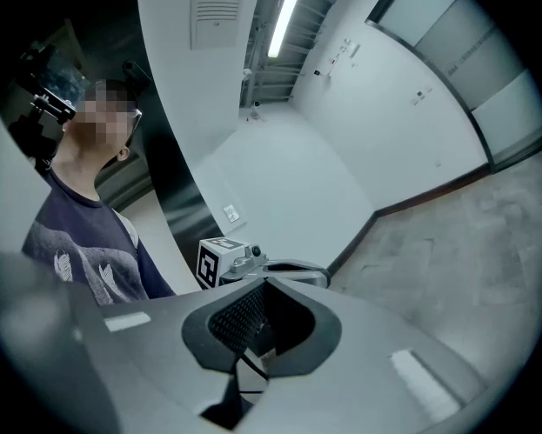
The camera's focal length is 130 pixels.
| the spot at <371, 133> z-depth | 1.61 metres |
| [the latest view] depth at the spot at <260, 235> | 1.61 metres |
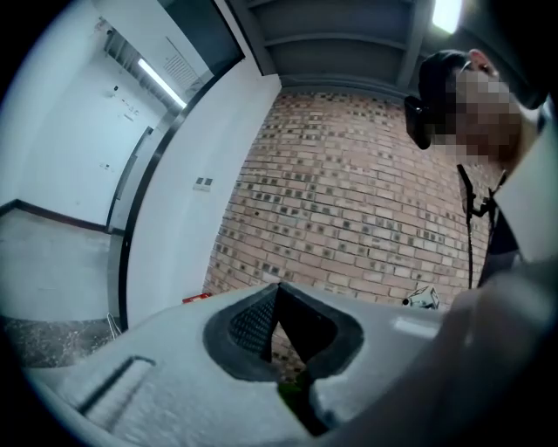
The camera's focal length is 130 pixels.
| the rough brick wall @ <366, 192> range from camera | 0.68 metres |
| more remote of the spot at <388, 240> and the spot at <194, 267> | the spot at <194, 267> |
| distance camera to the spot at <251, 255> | 0.79 metres |
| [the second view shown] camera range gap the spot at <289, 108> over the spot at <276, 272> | 0.28 metres |
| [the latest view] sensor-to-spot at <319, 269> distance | 0.67 metres |
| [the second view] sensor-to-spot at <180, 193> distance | 0.72 metres |
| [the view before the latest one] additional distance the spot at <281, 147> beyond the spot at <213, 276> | 1.86 metres |
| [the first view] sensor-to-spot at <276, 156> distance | 1.96 metres |
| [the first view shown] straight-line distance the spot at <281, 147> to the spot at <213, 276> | 2.25 metres |
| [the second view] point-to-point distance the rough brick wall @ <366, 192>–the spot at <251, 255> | 0.79 metres |
